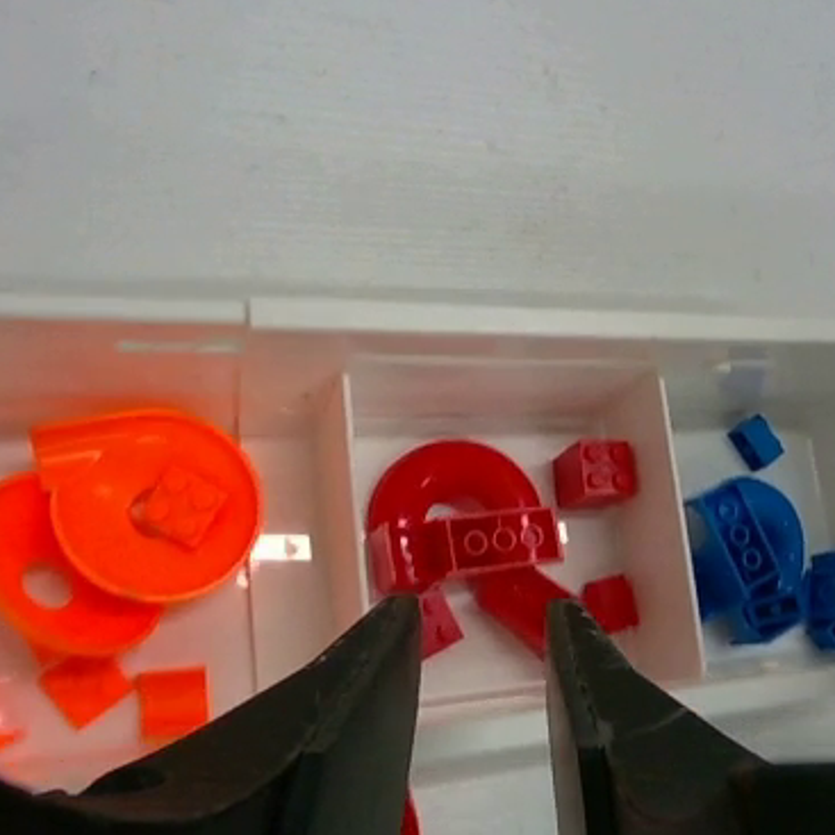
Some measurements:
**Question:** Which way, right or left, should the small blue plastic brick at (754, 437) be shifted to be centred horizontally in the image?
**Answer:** left

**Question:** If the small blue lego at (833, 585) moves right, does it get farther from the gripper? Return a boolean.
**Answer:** true

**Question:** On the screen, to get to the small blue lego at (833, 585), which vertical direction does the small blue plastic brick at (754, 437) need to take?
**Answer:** down

